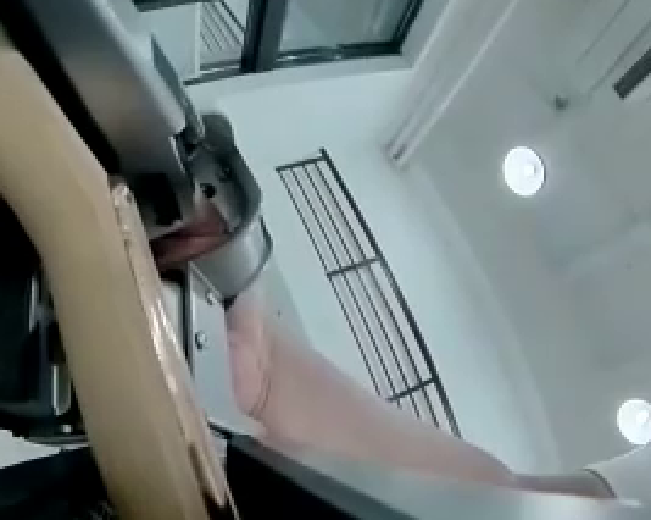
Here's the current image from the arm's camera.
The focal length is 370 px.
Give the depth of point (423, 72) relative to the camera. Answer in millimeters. 4397 millimeters
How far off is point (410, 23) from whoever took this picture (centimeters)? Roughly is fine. 408 centimeters
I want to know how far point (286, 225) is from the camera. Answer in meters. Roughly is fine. 4.34 meters
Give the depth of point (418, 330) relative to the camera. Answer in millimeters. 4370 millimeters
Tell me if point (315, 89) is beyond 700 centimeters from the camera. no
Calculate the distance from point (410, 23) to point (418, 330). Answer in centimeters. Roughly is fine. 347 centimeters
